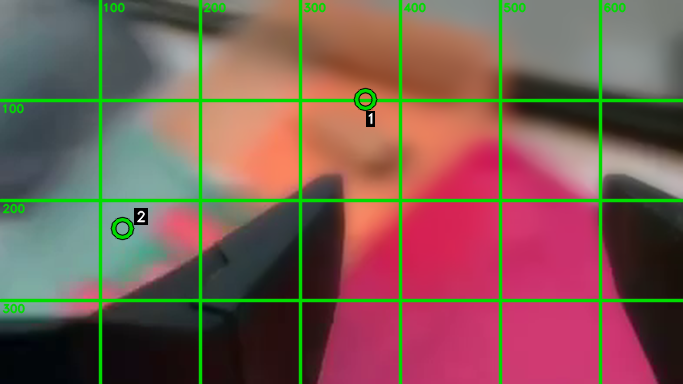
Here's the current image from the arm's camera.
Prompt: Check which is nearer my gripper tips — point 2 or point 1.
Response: point 1

